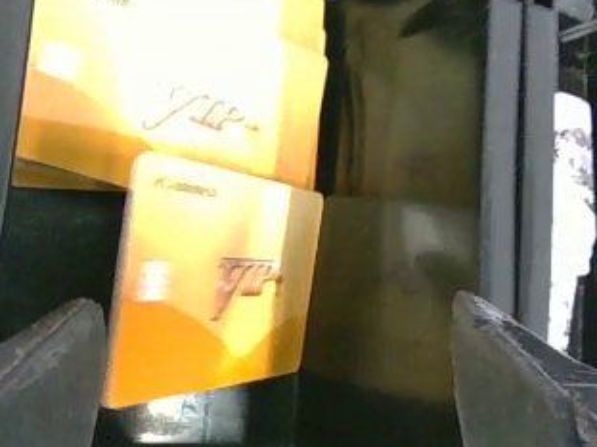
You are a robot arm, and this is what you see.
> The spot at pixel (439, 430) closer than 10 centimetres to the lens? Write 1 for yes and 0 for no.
0
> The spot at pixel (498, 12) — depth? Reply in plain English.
That's 17.6 centimetres.
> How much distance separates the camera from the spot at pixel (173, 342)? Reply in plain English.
I'd say 18.8 centimetres.
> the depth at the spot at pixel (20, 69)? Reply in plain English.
12.2 centimetres from the camera.
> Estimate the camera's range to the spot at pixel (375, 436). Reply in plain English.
Around 19.1 centimetres.
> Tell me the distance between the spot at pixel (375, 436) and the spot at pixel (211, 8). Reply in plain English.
roughly 12.4 centimetres
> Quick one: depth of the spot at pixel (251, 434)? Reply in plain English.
21.5 centimetres or so.
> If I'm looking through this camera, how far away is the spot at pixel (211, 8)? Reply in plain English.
20.9 centimetres.
